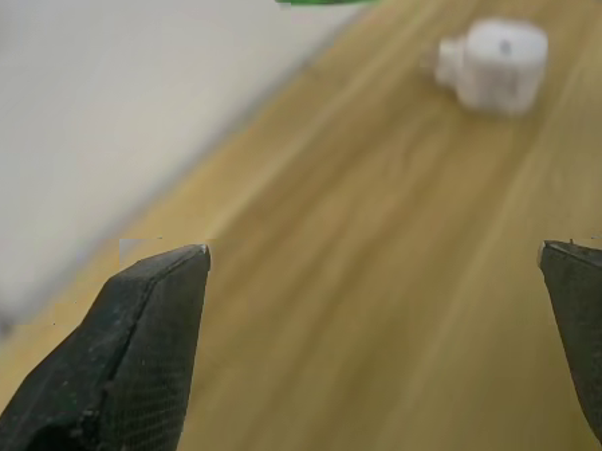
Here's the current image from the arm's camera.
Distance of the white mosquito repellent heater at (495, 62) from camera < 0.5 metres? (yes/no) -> yes
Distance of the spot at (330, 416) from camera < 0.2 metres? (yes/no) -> no
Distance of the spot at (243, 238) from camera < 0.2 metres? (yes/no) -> no
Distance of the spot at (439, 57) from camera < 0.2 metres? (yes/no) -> no
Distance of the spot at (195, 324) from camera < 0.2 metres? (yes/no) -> yes
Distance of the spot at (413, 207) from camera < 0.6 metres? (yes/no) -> yes
